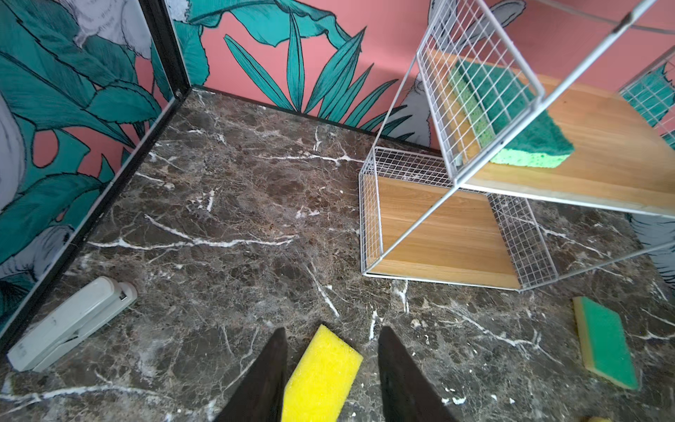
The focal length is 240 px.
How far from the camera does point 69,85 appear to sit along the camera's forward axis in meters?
0.327

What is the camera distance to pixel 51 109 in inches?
12.22

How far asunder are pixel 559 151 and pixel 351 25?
38.4 cm

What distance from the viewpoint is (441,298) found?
402mm

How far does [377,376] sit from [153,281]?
33.3 cm

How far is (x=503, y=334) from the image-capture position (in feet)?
1.287

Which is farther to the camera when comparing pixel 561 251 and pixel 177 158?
pixel 561 251

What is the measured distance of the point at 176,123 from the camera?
1.533 ft

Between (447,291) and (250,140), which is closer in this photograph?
(447,291)

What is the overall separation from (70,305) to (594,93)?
2.249 feet

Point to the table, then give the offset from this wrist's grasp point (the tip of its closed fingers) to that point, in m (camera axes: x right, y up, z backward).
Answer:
(237, 219), offset (-0.154, 0.027, -0.303)

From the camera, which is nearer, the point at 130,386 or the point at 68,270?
the point at 130,386

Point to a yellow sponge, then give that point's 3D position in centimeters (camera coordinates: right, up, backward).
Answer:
(321, 373), at (-1.2, -19.9, -29.7)

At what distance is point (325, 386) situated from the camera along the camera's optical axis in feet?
0.957

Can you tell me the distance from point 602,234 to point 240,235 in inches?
31.99

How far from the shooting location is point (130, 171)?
429 mm

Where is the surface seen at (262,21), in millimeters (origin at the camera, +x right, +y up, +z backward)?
(-127, 318, -442)

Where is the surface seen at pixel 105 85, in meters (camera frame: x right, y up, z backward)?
(-0.363, 0.178, -0.381)

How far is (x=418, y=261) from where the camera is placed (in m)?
0.411
